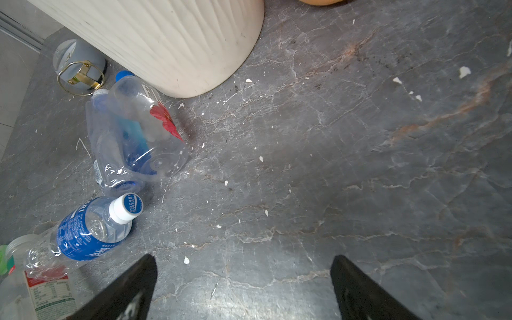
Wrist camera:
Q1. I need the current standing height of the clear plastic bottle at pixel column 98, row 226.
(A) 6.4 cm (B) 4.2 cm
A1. A

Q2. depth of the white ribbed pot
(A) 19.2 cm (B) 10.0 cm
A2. A

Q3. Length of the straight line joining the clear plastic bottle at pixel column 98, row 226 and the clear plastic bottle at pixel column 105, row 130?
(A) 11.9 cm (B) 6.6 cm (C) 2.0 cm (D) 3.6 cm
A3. A

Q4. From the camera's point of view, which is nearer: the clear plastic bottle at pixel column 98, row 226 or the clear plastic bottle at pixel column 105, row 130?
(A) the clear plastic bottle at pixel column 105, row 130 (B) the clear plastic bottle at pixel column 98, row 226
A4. B

